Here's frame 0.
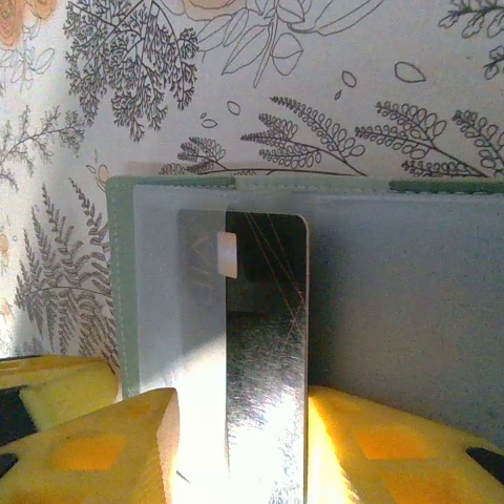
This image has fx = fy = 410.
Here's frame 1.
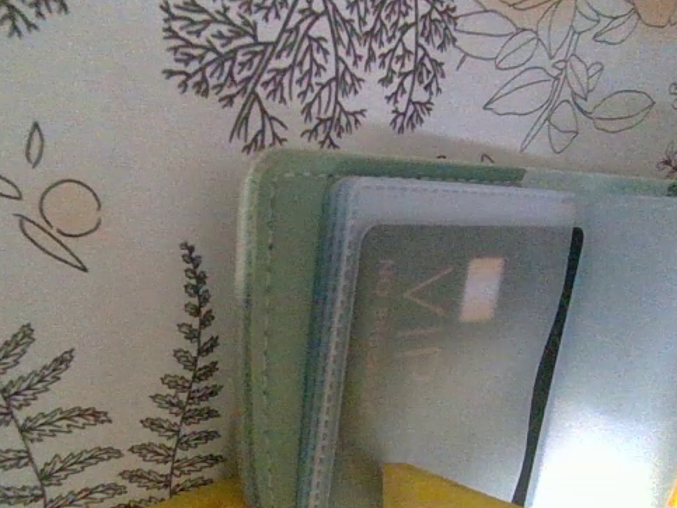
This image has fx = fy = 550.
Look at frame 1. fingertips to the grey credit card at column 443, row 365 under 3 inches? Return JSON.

{"result": true}

